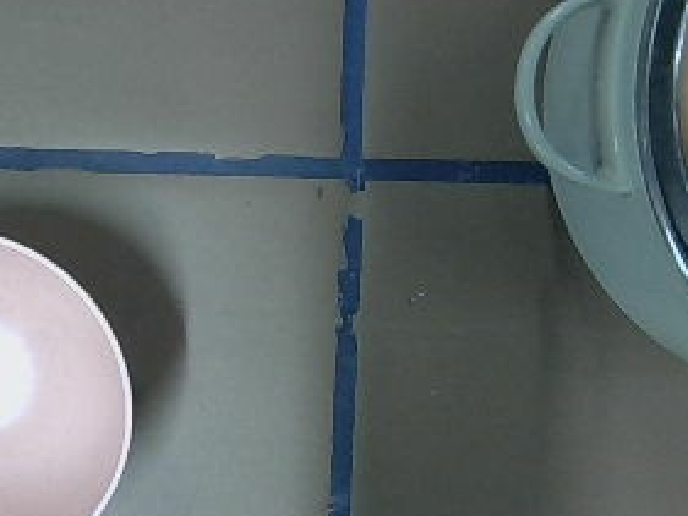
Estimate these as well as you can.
What is the depth value of the surface at column 28, row 23? [cm]

50.2

Of the surface at column 317, row 482 and the surface at column 559, row 128, which one is farther from the camera?

surface at column 317, row 482

How far do you reckon the surface at column 57, row 287 is from the surface at column 559, row 128? [cm]

21.6

Which object lies further away from the lens, the surface at column 605, row 157 or the surface at column 206, row 306?

surface at column 206, row 306

